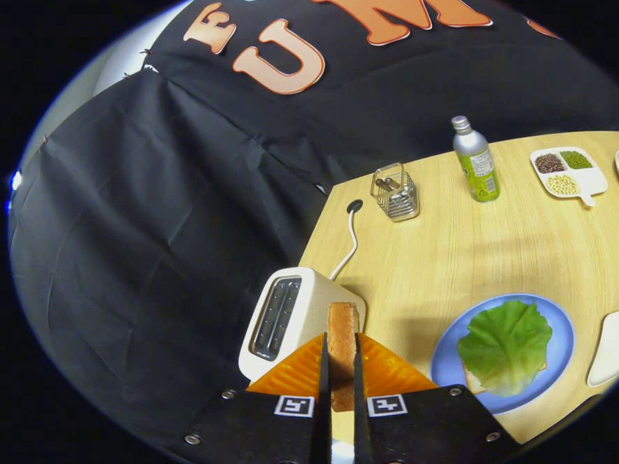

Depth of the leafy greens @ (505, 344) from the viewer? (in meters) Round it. About 0.17 m.
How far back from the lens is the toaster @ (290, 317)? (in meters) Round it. The depth is 0.30 m.
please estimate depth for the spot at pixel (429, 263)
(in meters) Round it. It's 0.37 m away.
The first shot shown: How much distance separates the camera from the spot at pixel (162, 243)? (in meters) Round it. The spot at pixel (162, 243) sits about 0.75 m away.
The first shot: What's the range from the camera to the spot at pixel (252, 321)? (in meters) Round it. It's 0.36 m away.
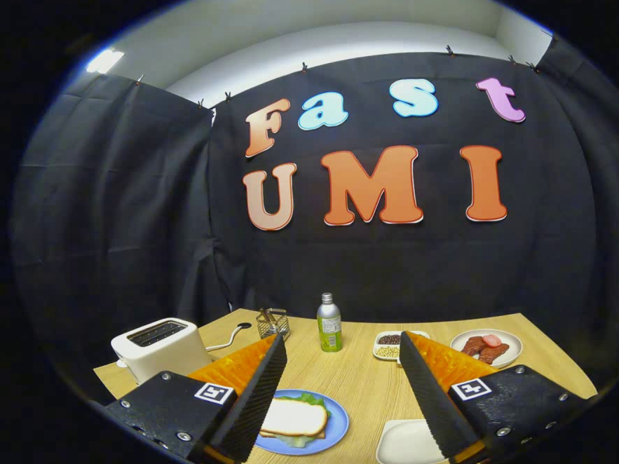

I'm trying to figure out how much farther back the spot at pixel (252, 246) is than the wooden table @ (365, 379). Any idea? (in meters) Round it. My estimate is 0.72 m.
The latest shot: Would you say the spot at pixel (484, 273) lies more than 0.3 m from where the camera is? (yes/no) yes
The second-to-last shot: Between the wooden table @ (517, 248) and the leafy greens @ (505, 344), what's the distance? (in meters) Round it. Looks like 0.18 m.
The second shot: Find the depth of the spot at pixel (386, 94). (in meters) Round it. Looks like 0.75 m.
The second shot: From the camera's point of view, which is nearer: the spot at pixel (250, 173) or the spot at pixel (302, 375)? The spot at pixel (302, 375), it seems.
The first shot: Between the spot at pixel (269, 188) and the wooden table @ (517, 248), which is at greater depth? The spot at pixel (269, 188) is the more distant one.
